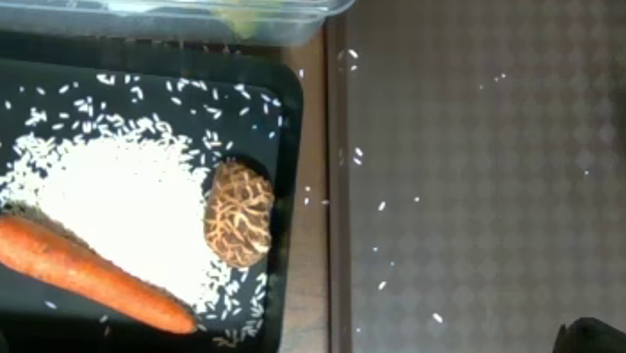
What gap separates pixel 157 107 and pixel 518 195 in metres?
0.24

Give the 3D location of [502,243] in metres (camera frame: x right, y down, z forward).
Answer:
(0.123, 0.043, 0.387)

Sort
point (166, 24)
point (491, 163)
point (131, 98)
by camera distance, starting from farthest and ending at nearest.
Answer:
point (491, 163) > point (131, 98) > point (166, 24)

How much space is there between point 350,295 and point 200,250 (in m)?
0.10

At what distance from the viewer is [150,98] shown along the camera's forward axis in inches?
14.43

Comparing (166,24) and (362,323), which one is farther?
(362,323)

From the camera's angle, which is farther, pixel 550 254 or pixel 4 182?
pixel 550 254

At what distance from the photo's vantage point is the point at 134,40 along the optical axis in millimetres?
367

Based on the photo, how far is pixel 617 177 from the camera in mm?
400

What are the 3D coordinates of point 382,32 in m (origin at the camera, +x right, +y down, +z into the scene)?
(0.046, -0.097, 0.388)

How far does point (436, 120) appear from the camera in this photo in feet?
1.27

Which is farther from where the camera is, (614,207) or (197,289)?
(614,207)

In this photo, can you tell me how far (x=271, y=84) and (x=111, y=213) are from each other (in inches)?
5.11

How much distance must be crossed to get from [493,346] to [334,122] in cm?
17.7

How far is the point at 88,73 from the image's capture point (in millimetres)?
363

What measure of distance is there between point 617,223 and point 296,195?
0.22 m

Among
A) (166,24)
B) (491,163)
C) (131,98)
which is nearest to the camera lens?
(166,24)

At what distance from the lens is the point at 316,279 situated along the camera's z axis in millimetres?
372

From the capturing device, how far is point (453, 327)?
0.38 metres

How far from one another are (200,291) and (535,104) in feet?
0.83

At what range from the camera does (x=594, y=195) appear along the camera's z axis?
39.7 centimetres

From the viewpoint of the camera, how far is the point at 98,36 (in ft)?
1.18

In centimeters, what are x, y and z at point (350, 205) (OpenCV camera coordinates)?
(2.4, 1.9, 37.7)
